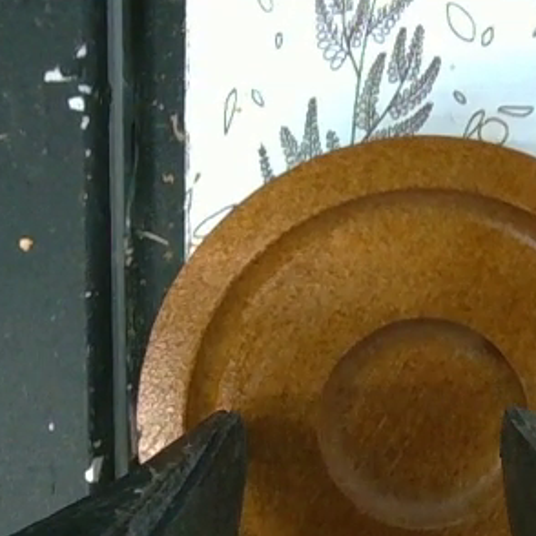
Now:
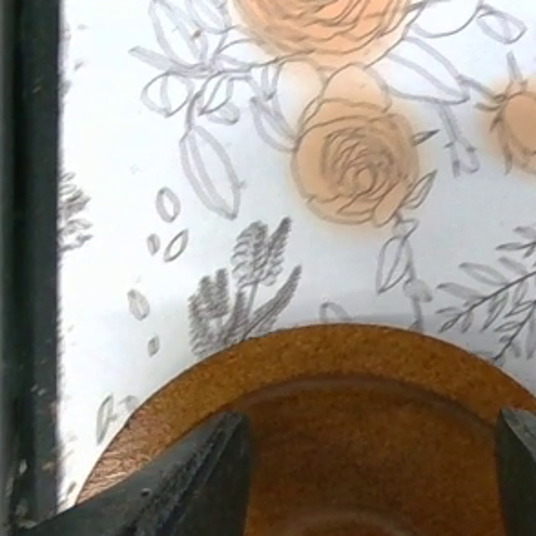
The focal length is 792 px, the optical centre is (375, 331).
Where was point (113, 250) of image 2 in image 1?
out of view
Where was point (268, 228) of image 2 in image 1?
out of view
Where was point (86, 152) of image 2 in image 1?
out of view
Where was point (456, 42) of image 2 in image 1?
out of view
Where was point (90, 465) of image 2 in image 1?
[216, 156]
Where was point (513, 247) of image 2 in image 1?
out of view
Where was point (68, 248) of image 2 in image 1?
out of view
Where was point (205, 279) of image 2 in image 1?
out of view
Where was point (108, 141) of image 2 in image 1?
out of view
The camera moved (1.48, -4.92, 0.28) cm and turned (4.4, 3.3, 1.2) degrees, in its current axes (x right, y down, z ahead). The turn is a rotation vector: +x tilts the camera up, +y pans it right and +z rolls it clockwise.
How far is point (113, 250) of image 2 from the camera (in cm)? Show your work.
In image 1: out of view, so can't triangulate
Depth ~ 16.1 cm
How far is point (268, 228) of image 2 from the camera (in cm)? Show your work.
In image 1: out of view, so can't triangulate
Depth ~ 16.4 cm
